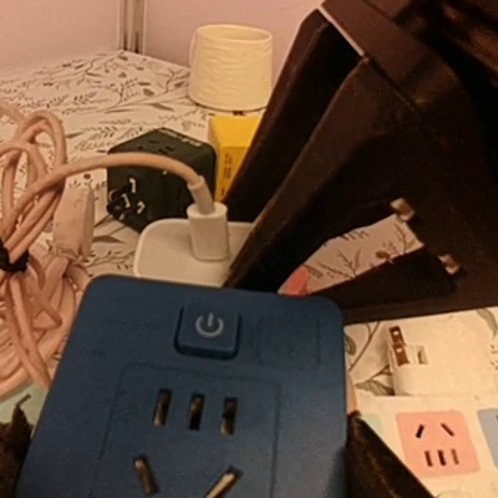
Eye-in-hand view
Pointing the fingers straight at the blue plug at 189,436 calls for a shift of 0.1 centimetres right and 1.1 centimetres up.
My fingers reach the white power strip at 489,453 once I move 13.0 centimetres right, 8.2 centimetres down and 4.0 centimetres forward.
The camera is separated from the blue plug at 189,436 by 8.4 centimetres.
